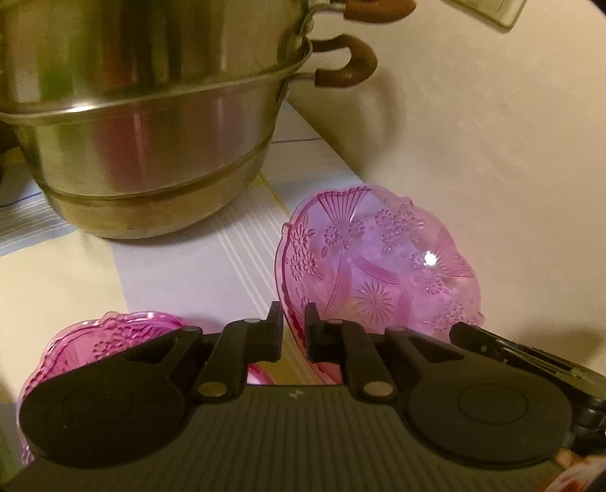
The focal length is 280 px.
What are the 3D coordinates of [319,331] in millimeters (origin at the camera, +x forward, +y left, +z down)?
(105, -9, 35)

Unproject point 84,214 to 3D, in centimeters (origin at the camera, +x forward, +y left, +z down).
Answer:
(17.4, 16.5, -2.0)

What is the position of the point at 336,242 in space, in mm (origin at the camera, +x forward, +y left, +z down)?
(230, -33, 1)

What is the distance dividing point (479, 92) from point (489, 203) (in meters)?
0.109

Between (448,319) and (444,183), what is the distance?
145 mm

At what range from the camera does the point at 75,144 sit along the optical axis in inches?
5.00

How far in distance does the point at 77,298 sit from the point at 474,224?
383mm

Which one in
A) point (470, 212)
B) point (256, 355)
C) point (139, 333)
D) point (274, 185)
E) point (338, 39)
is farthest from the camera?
point (274, 185)

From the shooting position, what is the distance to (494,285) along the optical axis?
9.61 inches

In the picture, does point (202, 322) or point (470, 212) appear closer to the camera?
point (202, 322)

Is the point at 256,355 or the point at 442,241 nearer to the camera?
the point at 256,355

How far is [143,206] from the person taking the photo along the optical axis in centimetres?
18.1

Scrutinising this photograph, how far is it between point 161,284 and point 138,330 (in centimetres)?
7.4

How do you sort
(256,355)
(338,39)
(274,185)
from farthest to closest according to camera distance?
(274,185) > (338,39) > (256,355)

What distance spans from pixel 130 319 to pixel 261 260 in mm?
132

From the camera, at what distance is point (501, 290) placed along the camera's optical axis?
237mm

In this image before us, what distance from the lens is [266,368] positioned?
0.201m

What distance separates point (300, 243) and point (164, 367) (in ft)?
0.486

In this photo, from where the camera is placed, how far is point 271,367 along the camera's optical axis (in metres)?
0.202

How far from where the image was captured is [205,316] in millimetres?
213

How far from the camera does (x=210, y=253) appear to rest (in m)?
0.245

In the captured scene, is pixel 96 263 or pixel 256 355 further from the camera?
pixel 96 263

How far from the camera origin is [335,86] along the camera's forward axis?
7.67 inches
